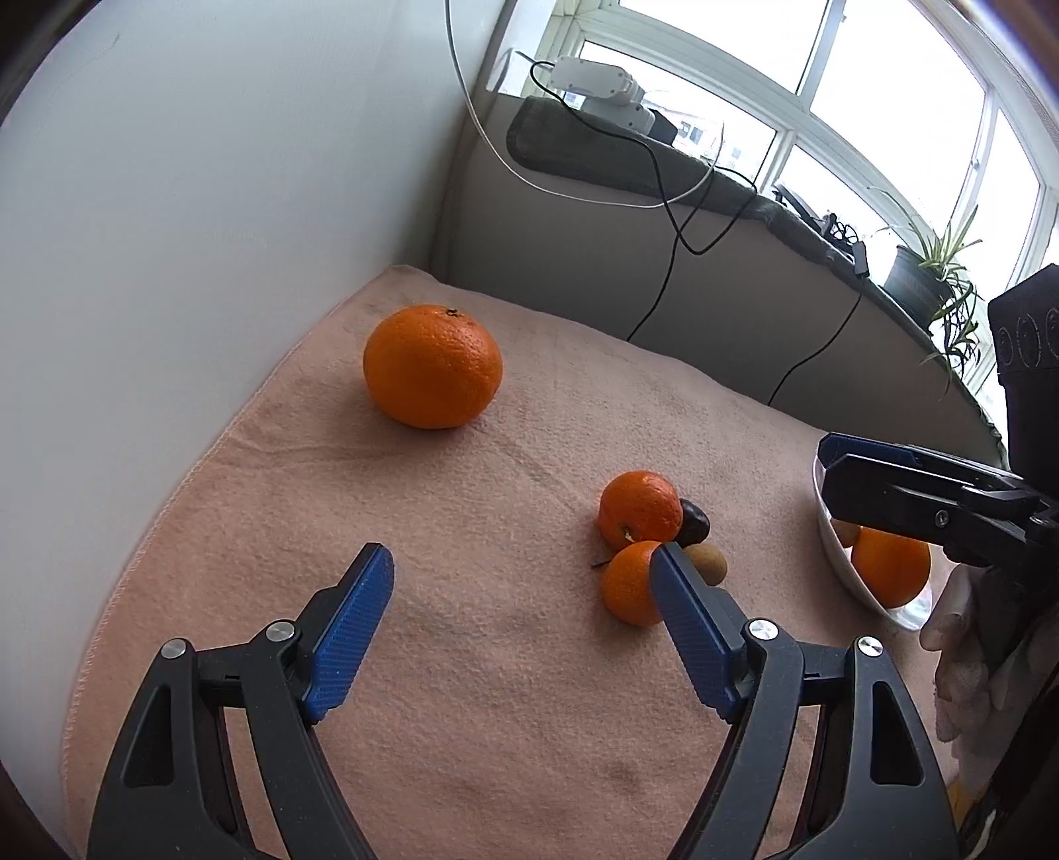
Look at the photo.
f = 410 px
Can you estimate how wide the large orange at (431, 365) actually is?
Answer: 70 mm
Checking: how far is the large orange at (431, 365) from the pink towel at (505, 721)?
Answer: 149 mm
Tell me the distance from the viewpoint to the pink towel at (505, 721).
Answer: 116 mm
